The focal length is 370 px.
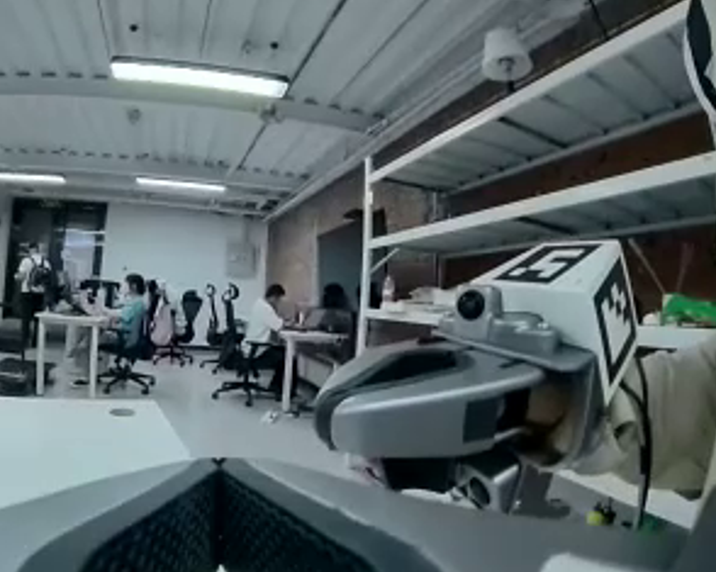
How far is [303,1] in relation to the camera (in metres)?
1.96

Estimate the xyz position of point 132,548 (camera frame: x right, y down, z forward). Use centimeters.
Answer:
(-4.4, 5.9, 5.9)

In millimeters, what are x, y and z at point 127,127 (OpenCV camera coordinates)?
(-2248, -1690, 3072)

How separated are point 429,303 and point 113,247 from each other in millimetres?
3854

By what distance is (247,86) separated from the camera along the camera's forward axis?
7.367ft

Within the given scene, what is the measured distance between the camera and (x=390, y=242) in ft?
7.29

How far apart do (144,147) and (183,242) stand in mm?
1319

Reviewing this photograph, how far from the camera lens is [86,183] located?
3.62m

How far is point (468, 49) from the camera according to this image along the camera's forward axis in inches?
93.93

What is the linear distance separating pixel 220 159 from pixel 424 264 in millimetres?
2877

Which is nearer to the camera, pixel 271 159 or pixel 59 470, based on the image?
pixel 59 470

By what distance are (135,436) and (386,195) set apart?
2661 millimetres

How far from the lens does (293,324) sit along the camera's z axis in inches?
146.54

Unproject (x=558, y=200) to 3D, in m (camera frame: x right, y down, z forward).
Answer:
(0.739, -0.299, 1.347)

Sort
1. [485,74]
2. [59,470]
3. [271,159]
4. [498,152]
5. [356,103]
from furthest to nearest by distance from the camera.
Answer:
[271,159], [356,103], [498,152], [485,74], [59,470]

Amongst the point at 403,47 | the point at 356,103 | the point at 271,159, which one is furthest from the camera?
the point at 271,159

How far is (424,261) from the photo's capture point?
8.956 feet

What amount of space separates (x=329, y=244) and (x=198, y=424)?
6.488 feet

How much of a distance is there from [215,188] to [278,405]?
2767mm

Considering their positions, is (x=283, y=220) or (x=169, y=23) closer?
(x=169, y=23)

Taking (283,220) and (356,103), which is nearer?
(356,103)

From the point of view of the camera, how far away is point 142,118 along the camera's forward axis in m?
2.94

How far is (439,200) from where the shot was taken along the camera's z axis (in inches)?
103.91
